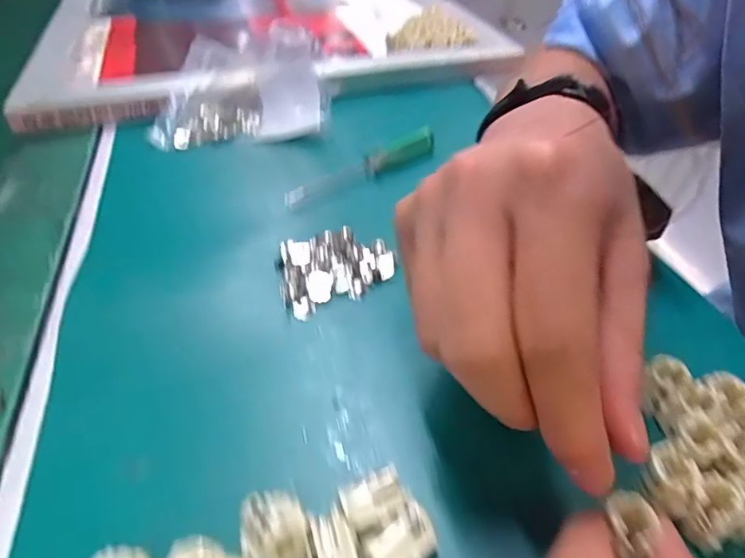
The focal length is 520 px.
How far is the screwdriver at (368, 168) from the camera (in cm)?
34.3
